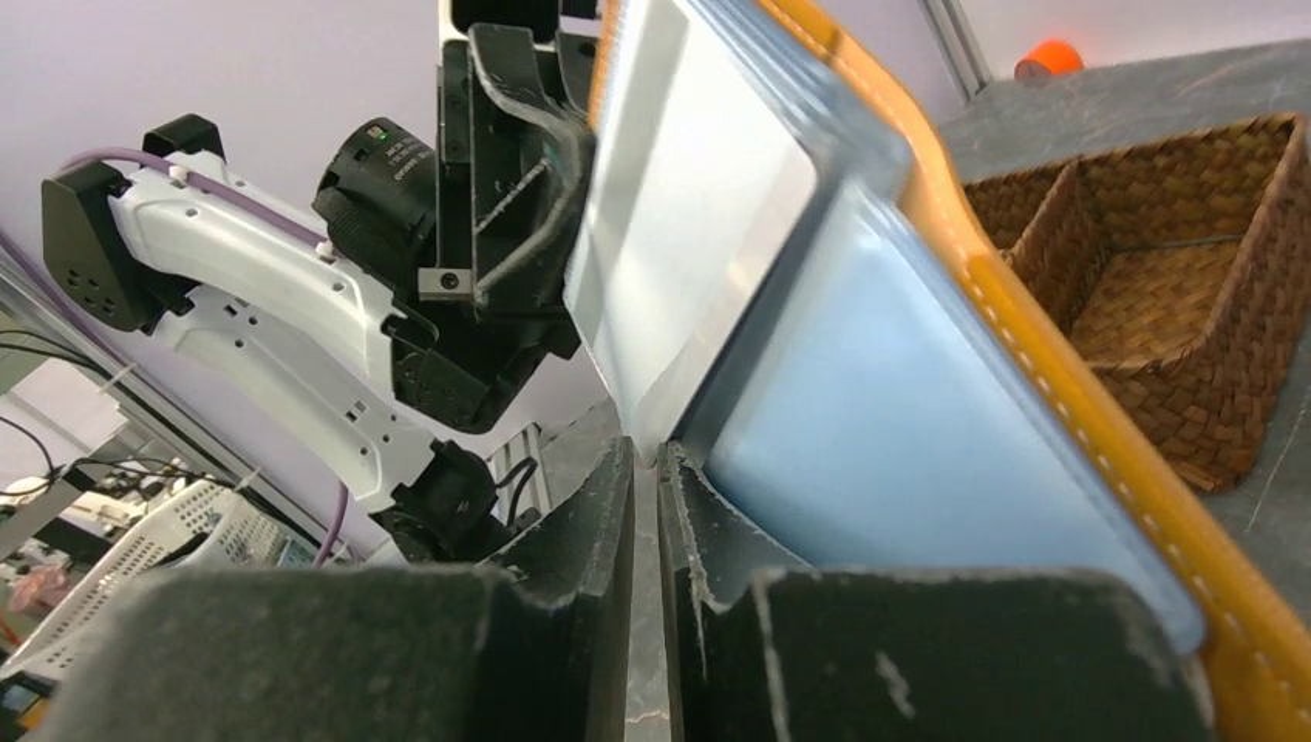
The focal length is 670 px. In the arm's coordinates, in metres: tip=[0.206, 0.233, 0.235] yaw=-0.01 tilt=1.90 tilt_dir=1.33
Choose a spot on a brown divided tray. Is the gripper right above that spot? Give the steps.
Brown divided tray: at (1149, 235)
Spot straight below the gripper: (645, 448)
Gap right in the picture ≈ 0.241 m
Gap up in the picture ≈ 0.288 m
Picture right, in the arm's axes = (cos(yaw), sin(yaw)) = (cos(-0.01), sin(-0.01)) = (1.000, -0.010)
Picture up, in the arm's axes = (-sin(yaw), cos(yaw)) = (0.010, 1.000)
Move = gap right × picture right + gap up × picture up = 0.241 × (1.000, -0.010) + 0.288 × (0.010, 1.000) = (0.244, 0.286) m
New position = tip + move = (0.206, 0.233) + (0.244, 0.286) = (0.450, 0.519) m
Distance to move = √(0.244² + 0.286²) = 0.376 m
Lined up (within 0.02 m)? 0.376 ≥ 0.02, so no
